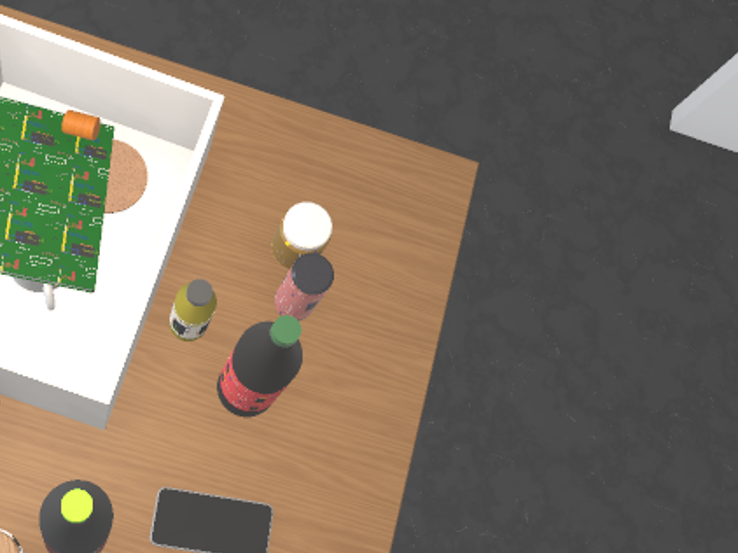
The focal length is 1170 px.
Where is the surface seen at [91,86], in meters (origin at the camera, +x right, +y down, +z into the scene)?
(-0.353, -0.241, 1.461)

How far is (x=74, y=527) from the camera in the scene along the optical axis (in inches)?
45.51

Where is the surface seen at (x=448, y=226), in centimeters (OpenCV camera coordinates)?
(10.9, -6.9, 161.8)

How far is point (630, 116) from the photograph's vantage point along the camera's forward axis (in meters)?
2.61

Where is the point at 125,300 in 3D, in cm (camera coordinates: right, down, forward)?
(-31.0, 3.0, 147.8)

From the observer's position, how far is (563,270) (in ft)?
8.07

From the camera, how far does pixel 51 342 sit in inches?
56.73

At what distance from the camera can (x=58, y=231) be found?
1.38m

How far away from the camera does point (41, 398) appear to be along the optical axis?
53.34 inches

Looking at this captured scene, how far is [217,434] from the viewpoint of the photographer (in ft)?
4.79

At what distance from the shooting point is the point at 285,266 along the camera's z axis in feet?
5.04

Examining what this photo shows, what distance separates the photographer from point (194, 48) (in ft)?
7.90
